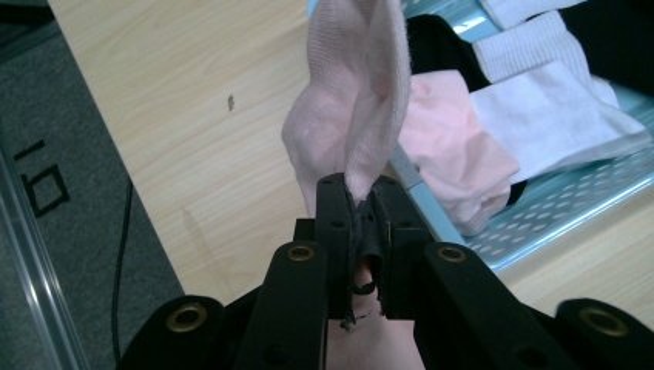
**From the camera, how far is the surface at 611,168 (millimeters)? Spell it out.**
Two hundred thirty-eight millimetres

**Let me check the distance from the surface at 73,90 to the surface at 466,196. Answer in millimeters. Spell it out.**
One thousand two hundred nine millimetres

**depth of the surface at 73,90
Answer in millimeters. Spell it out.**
One thousand fifteen millimetres

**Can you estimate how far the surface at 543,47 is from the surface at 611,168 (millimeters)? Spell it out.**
One hundred seven millimetres

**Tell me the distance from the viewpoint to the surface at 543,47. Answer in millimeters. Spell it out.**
Two hundred sixty-six millimetres

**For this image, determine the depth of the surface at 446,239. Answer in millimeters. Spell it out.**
One hundred ninety-three millimetres

